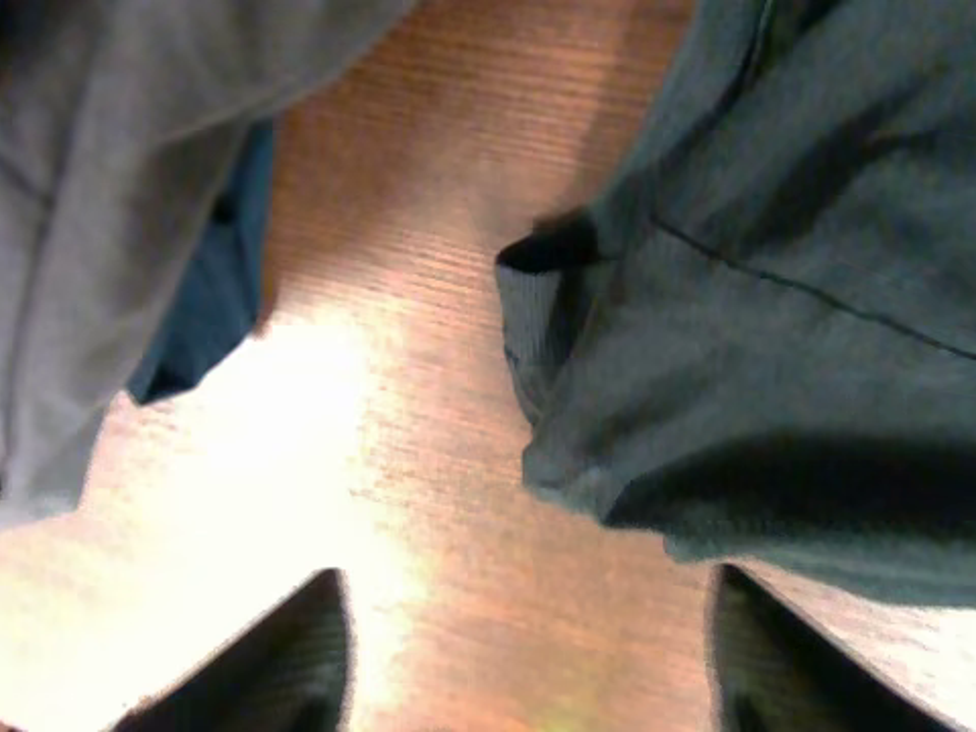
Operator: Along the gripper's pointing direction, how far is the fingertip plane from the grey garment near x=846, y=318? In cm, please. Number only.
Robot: 3.7
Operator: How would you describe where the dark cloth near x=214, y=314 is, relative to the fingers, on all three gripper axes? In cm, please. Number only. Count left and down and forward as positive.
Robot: (7.9, -1.2, 8.2)
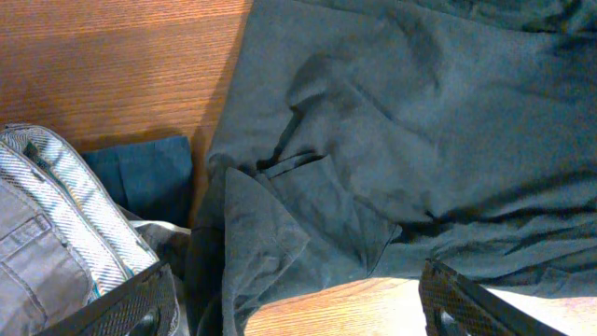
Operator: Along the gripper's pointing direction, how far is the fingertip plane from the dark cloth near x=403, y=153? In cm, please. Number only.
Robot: 18.9
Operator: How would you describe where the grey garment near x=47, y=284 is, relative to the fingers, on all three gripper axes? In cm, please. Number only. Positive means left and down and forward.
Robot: (16.0, 7.8, 6.8)
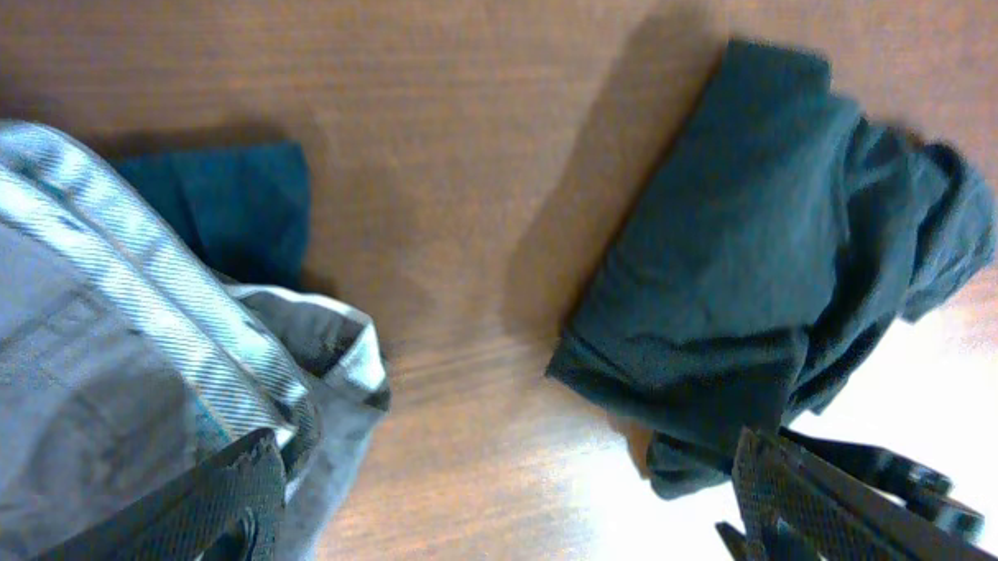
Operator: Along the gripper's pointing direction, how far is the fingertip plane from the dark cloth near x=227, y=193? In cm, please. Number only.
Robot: 18.1
